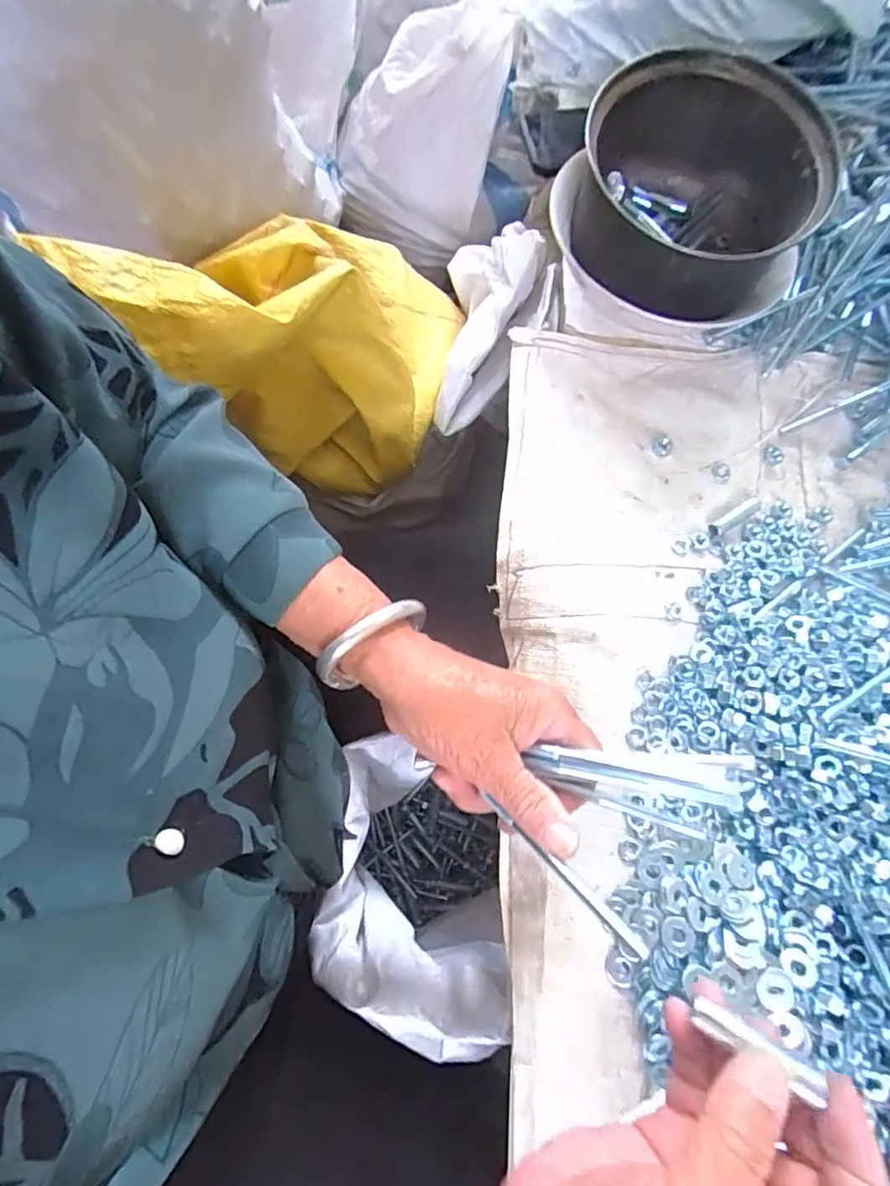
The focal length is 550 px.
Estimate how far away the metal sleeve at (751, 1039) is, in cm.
20.0
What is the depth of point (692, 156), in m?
0.379
